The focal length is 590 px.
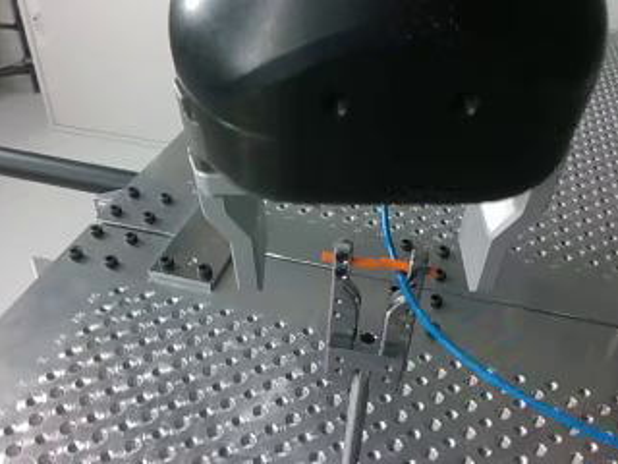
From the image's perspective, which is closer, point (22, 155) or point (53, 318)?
point (53, 318)

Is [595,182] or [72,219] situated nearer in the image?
[595,182]

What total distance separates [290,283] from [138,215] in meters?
0.152

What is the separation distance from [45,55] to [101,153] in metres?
0.331

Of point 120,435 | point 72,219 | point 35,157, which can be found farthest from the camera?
point 72,219

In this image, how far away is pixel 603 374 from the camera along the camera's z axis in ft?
1.233

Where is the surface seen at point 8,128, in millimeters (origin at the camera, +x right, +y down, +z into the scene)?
(-1019, -350, 2035)

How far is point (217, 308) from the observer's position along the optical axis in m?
0.413

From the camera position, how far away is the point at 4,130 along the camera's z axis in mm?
2026

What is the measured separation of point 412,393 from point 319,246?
0.155 meters

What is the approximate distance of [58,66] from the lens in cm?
185.6

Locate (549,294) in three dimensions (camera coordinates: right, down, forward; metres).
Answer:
(0.180, 0.047, 0.437)

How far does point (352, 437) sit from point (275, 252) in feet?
0.726

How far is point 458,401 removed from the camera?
355 mm

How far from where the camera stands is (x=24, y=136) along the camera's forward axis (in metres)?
1.997

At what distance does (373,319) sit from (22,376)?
0.227 meters

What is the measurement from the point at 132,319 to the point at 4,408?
0.092 metres

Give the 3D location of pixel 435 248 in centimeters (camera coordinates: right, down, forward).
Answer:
(10.3, 1.3, 47.7)

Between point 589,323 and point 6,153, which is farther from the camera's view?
point 6,153

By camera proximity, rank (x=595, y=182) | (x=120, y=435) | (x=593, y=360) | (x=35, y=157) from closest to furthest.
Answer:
(x=120, y=435) → (x=593, y=360) → (x=595, y=182) → (x=35, y=157)

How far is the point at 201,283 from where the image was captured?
0.427 meters

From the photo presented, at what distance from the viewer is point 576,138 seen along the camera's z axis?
64.0 cm

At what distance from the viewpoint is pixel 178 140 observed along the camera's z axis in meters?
0.604
